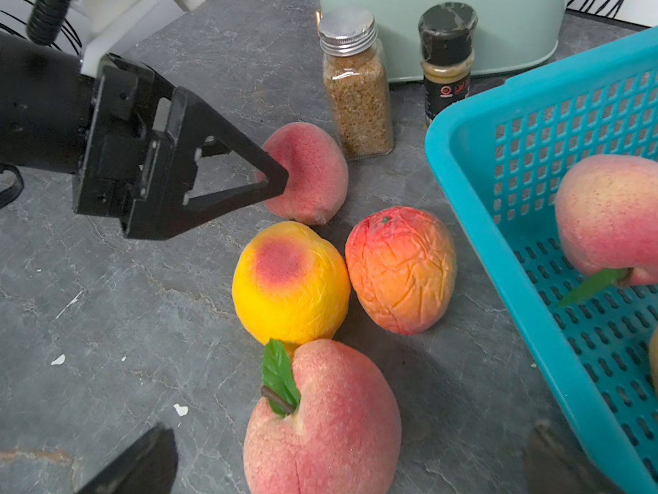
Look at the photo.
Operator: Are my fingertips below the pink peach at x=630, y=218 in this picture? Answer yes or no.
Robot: Yes.
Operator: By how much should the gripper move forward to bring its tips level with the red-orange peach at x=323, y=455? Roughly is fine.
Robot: Projected onto the approach axis, the distance from the fingertips to the red-orange peach at x=323, y=455 comes to 3 centimetres.
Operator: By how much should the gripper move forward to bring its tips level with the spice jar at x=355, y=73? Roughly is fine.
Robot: Projected onto the approach axis, the distance from the fingertips to the spice jar at x=355, y=73 comes to 22 centimetres.
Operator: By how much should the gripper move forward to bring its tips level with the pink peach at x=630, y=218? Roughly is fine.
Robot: Projected onto the approach axis, the distance from the fingertips to the pink peach at x=630, y=218 comes to 10 centimetres.
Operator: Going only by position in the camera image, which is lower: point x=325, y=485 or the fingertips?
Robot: Point x=325, y=485 is lower in the camera image.
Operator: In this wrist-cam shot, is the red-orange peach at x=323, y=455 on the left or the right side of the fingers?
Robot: Relative to the gripper, the red-orange peach at x=323, y=455 is on the left.
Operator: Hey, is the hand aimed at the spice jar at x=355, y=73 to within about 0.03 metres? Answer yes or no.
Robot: no
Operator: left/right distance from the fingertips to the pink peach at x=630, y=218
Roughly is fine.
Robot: The off-center distance of the pink peach at x=630, y=218 from the gripper centerline is 15 centimetres to the right.
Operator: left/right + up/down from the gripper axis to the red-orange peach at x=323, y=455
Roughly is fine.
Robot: The alignment correction needed for the red-orange peach at x=323, y=455 in the gripper's frame is 1 centimetre to the left and 8 centimetres down.
